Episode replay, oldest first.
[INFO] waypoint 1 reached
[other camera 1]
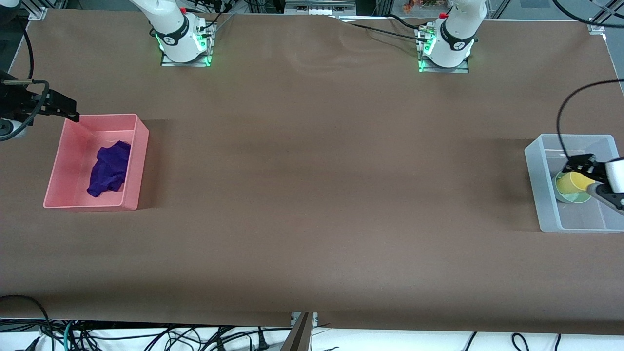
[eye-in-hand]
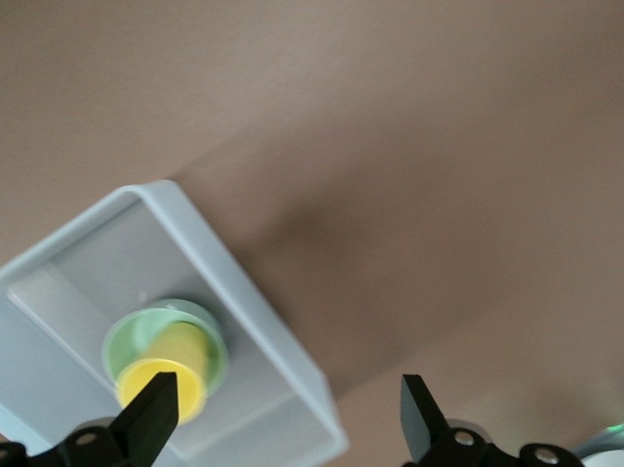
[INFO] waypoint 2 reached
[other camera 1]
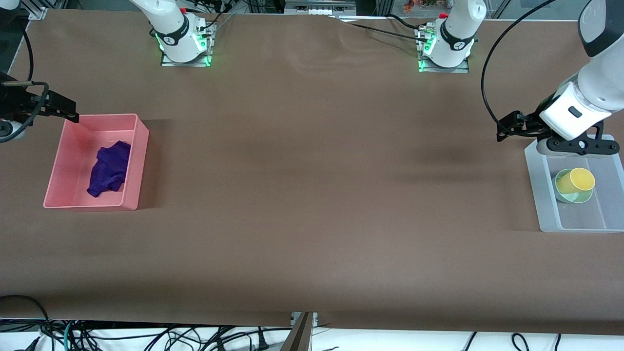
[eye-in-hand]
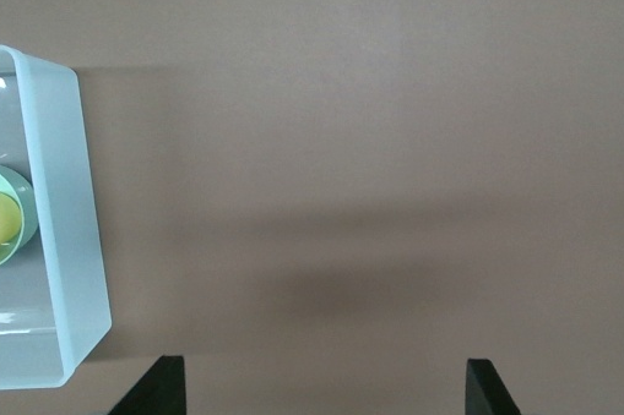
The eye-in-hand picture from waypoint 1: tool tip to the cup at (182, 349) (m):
0.234
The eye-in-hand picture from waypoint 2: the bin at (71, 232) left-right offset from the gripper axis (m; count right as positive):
-0.283
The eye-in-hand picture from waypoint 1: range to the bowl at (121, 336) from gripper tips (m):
0.317
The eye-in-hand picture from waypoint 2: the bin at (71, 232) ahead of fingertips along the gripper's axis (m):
0.318
